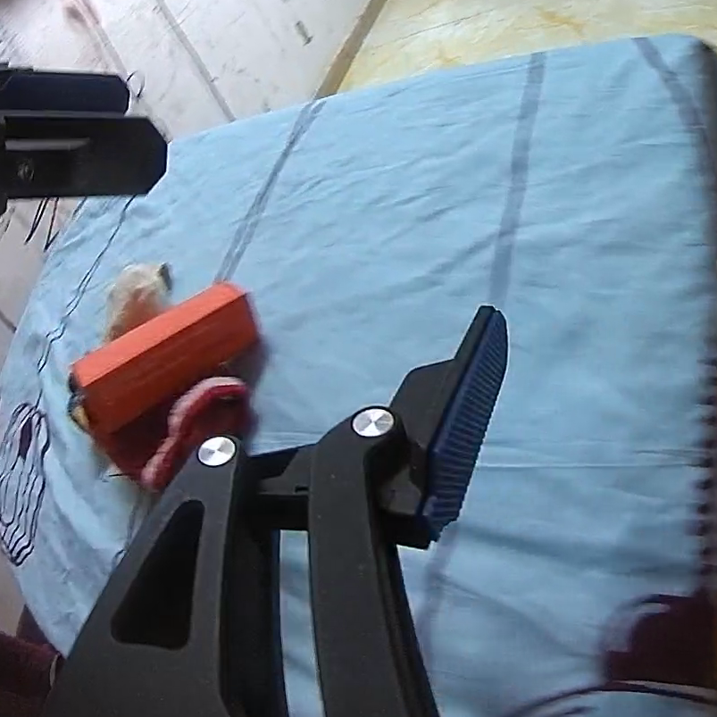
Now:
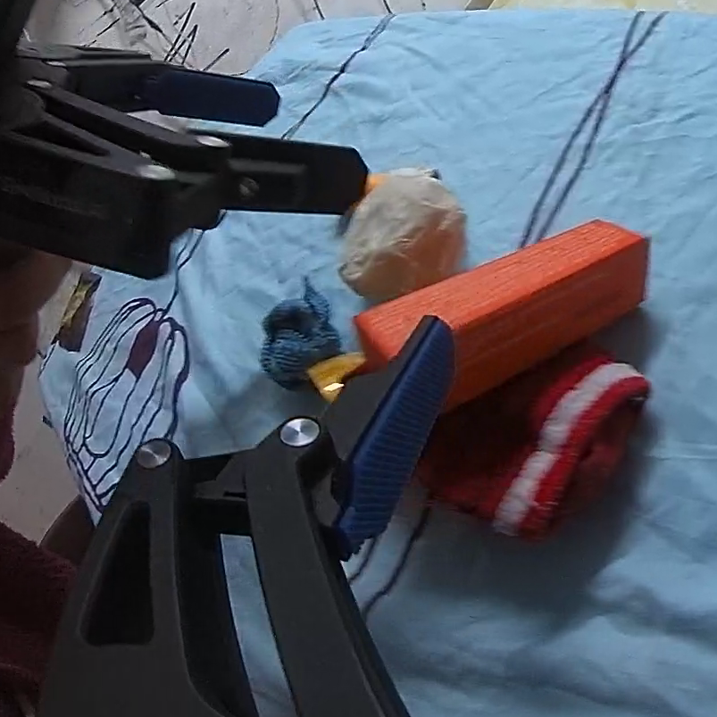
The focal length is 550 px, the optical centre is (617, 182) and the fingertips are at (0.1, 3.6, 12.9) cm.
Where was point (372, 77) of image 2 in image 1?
[148, 199]
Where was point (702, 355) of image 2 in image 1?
[288, 366]
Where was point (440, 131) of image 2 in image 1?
[178, 233]
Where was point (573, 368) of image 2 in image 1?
[190, 385]
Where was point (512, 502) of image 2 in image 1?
[149, 471]
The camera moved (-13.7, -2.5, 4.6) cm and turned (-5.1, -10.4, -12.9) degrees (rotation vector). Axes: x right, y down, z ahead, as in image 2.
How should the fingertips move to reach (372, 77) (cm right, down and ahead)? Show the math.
Match in image 1: (148, 199)
Lens distortion: too large to triangulate
Depth by eye ~ 32.2 cm
Right of the camera ~ -15.7 cm
Down from the camera ~ -6.7 cm
Offset = (right, down, depth) - fingertips = (-15.7, -6.7, 32.2) - (0.1, 3.6, 12.9) = (-15.8, -10.3, 19.3) cm
Between the fingers? no
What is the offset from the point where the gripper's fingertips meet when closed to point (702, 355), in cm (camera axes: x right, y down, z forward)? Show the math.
Match in image 1: (288, 366)
Lens distortion: too large to triangulate
Depth by eye ~ 16.6 cm
Right of the camera ~ 2.7 cm
Down from the camera ~ 5.5 cm
Offset = (right, down, depth) - fingertips = (2.7, 5.5, 16.6) - (0.1, 3.6, 12.9) = (2.6, 1.9, 3.7) cm
Between the fingers? no
